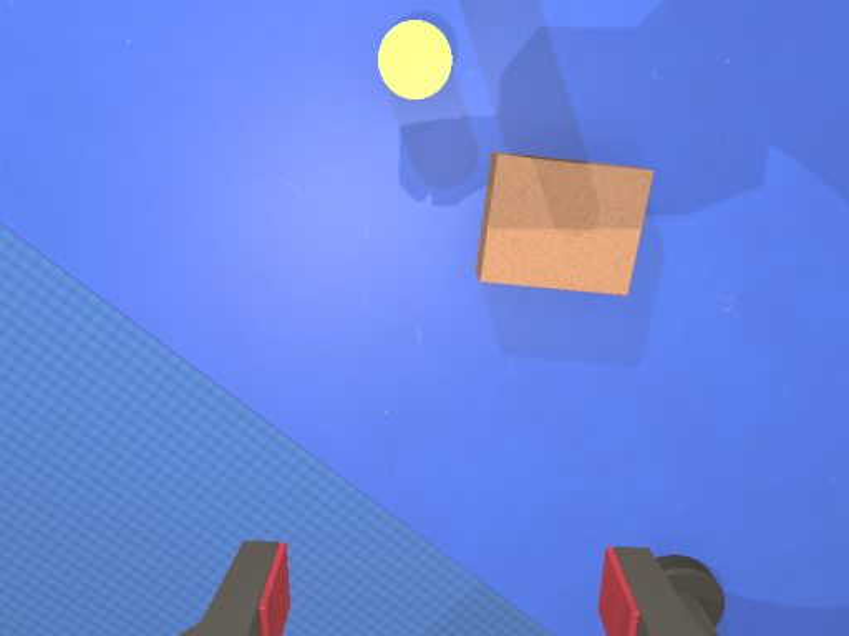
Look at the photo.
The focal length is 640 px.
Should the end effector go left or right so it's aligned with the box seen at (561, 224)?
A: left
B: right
B: right
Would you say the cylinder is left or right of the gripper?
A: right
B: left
B: left
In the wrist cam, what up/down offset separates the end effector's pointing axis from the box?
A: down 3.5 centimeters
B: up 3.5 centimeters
B: up 3.5 centimeters
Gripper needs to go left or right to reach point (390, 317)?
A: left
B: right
A: left
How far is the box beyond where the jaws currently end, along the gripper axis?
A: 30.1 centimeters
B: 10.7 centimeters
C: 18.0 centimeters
A: 30.1 centimeters
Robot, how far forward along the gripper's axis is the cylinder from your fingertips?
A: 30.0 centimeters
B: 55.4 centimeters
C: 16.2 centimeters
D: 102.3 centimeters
A: 30.0 centimeters
